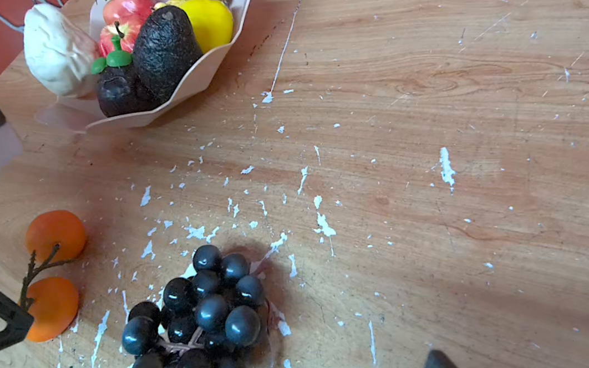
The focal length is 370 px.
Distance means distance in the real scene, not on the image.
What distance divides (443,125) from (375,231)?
0.300 feet

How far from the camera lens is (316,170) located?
0.291 metres

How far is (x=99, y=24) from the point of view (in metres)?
0.440

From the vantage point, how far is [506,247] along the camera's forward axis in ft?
0.706

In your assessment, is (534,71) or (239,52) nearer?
(534,71)

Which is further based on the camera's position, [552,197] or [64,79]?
[64,79]

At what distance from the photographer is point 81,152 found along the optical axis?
16.62 inches

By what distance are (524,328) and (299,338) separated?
12.2 cm

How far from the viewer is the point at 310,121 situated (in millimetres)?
321

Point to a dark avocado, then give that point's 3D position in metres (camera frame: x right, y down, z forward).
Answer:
[166, 51], at (-0.104, -0.101, 0.298)

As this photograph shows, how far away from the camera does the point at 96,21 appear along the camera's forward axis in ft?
1.457

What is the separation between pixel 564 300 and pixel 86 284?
13.24 inches

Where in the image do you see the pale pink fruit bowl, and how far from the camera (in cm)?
[203, 74], 32.9 cm

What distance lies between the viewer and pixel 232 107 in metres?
0.368

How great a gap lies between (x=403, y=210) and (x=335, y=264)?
5.6cm

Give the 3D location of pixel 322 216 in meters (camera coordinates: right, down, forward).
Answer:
(0.020, 0.021, 0.268)

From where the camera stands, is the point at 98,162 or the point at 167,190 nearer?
the point at 167,190

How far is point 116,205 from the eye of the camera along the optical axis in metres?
0.355

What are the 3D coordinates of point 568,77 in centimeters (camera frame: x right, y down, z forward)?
(19.0, -6.9, 25.4)
